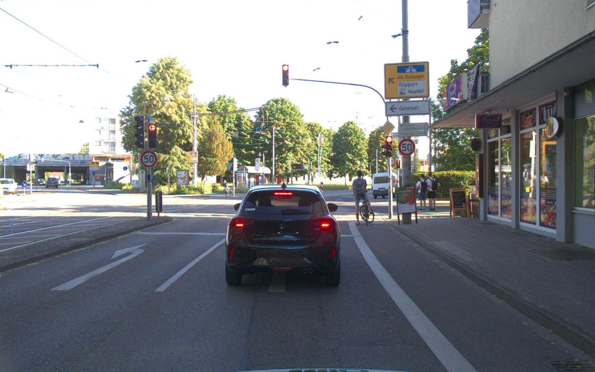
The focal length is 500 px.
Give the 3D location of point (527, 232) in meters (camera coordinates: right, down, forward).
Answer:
(5.68, 1.19, 12.64)

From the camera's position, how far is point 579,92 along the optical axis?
10415 millimetres

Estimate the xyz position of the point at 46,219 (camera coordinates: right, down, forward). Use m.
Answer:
(-9.93, 1.36, 19.43)

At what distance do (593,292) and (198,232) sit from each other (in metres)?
10.5

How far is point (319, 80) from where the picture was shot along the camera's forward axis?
68.3ft

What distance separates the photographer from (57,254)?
9.77m

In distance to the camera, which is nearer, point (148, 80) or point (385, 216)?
point (385, 216)

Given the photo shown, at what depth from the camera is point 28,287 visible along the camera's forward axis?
7.10m

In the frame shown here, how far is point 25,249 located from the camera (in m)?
9.93

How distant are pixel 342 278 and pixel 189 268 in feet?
9.24

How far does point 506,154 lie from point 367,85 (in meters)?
7.28

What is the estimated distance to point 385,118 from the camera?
20.7 meters

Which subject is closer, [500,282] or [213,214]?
[500,282]

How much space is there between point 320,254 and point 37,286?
404 centimetres

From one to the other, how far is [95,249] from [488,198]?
12230 millimetres

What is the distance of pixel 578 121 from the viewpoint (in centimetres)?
1059

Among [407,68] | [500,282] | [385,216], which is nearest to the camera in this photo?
[500,282]

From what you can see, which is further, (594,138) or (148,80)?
(148,80)

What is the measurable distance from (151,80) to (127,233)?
4788 cm

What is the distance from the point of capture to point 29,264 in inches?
344

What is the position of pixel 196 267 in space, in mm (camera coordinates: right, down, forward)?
(-1845, 1401, 8697)

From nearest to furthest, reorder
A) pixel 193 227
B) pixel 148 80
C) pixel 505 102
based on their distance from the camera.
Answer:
pixel 505 102 → pixel 193 227 → pixel 148 80

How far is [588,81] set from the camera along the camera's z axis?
32.9ft
